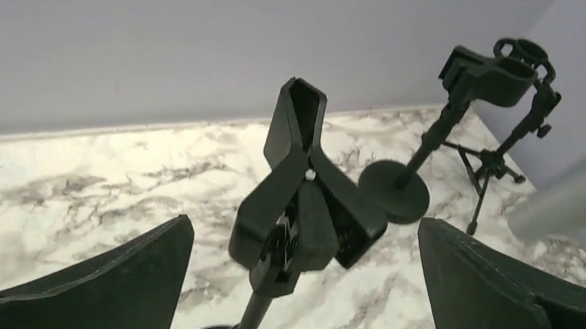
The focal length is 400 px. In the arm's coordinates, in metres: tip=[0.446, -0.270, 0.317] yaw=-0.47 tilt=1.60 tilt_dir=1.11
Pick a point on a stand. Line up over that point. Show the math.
Stand: pixel (320, 207)
Where the gripper would land: (307, 229)
Offset right in the image ≈ 0.000 m
Offset up in the image ≈ -0.003 m
Image right, in the arm's axes = (cos(yaw), sin(yaw)) = (cos(-0.47), sin(-0.47)) = (0.892, -0.453)
Image up, in the arm's axes = (-sin(yaw), cos(yaw)) = (0.453, 0.892)
Move = offset right · image right + offset up · image up = 0.000 · (0.892, -0.453) + (-0.003) · (0.453, 0.892) = (-0.001, -0.003) m
New position = tip + move = (0.446, -0.270) + (-0.001, -0.003) = (0.445, -0.273) m
Distance to move = √((-0.001)² + (-0.003)²) = 0.003 m
Lined up before moving (within 0.02 m)? 0.003 < 0.02, so yes
